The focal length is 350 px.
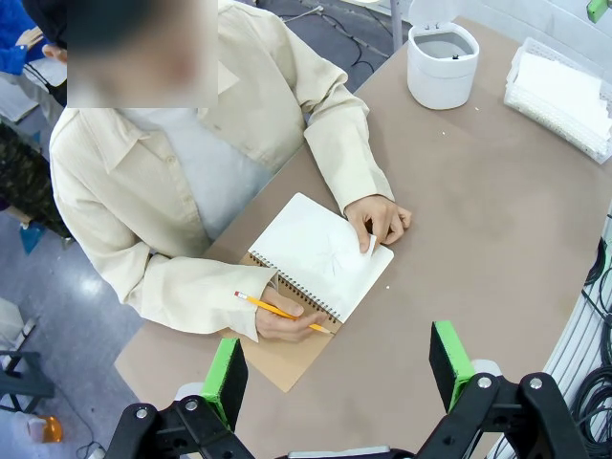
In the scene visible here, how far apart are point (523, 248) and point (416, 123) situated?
1.035ft

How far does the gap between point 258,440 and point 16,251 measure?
2400 mm

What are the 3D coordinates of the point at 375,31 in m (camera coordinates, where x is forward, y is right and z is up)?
(2.105, 0.491, 1.424)

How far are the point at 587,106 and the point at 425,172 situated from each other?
452mm

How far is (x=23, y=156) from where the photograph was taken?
4.083 ft

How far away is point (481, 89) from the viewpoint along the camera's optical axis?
0.65 metres

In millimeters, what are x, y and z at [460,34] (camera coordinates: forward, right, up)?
(564, 311, 400)

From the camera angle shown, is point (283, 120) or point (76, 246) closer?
point (283, 120)

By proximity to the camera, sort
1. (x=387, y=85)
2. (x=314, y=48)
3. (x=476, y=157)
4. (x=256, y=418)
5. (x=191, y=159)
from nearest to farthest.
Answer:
(x=256, y=418)
(x=191, y=159)
(x=476, y=157)
(x=387, y=85)
(x=314, y=48)

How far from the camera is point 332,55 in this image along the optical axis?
2.04m

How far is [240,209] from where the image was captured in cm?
68.3

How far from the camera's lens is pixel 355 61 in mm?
1980

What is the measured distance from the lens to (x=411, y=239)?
55.6 cm

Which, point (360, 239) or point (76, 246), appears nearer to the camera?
point (360, 239)

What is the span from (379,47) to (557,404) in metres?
2.38

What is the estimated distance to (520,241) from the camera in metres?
0.52

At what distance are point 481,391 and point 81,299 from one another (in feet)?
6.53

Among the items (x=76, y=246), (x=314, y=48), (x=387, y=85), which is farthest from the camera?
(x=314, y=48)

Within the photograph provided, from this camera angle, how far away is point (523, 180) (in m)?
0.56

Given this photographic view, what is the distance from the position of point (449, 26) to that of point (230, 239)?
60.8 centimetres

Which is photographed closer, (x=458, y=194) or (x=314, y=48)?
(x=458, y=194)

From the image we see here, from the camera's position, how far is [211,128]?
1.703 ft

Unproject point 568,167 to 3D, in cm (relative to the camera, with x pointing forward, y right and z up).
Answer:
(54.7, 53.2, 13.4)
